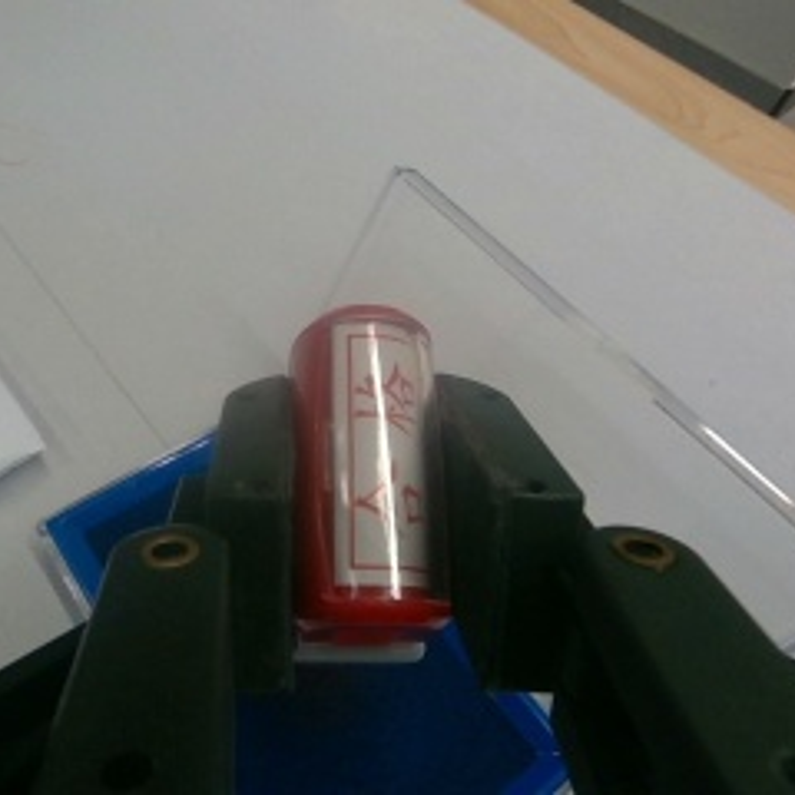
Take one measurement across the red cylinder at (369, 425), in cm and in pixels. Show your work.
Physical size ~ 4.6 cm
Edge pixels: (368, 306), (373, 643)
Apparent size = sqrt((373 - 368)**2 + (643 - 306)**2) = 337 px
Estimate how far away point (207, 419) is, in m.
0.246
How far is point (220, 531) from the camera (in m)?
0.076
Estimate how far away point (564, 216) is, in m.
0.320
